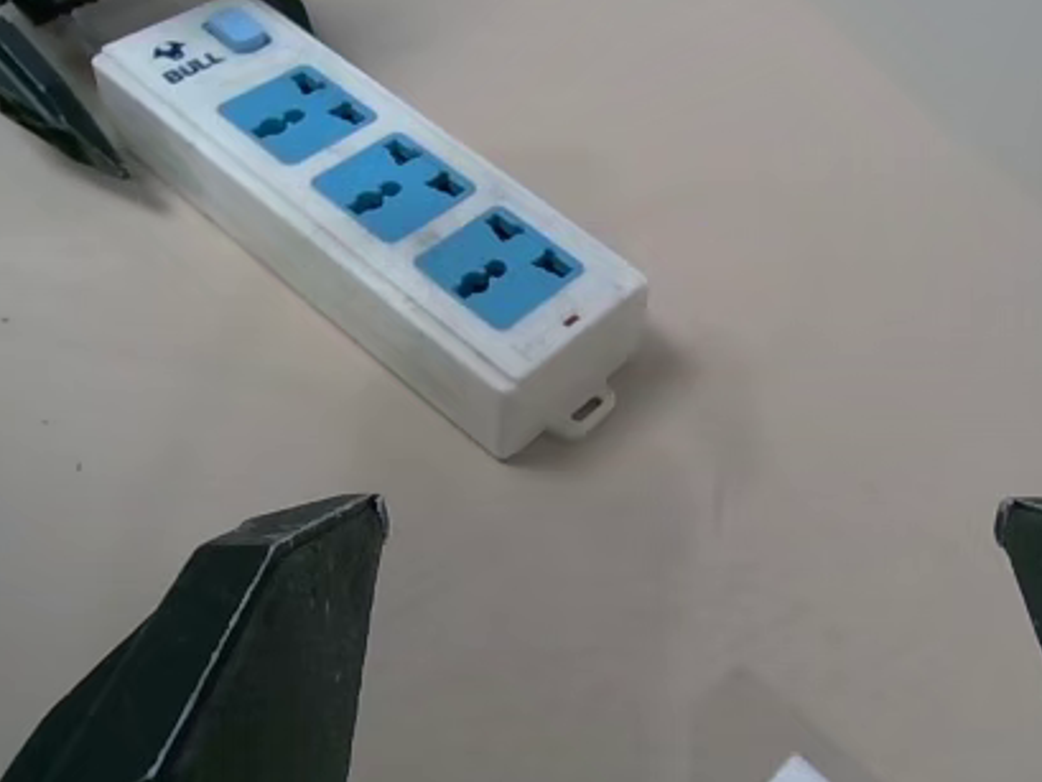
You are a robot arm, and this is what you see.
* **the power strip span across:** 5.9 centimeters
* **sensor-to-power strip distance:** 25.8 centimeters
